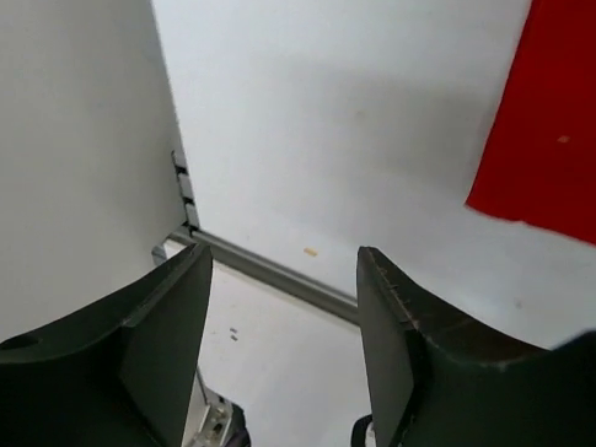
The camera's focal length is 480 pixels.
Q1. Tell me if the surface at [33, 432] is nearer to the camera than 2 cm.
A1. no

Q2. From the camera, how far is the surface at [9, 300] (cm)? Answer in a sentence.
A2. The surface at [9, 300] is at a depth of 30.8 cm.

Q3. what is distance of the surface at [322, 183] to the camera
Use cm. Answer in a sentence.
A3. The surface at [322, 183] has a depth from the camera of 25.9 cm.

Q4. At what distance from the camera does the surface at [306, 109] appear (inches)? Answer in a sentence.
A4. The distance from the camera to the surface at [306, 109] is 9.2 in.

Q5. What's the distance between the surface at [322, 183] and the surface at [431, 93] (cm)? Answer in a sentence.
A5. Measured in 3D, the distance from the surface at [322, 183] to the surface at [431, 93] is 8.3 cm.

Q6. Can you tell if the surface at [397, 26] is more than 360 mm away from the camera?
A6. no

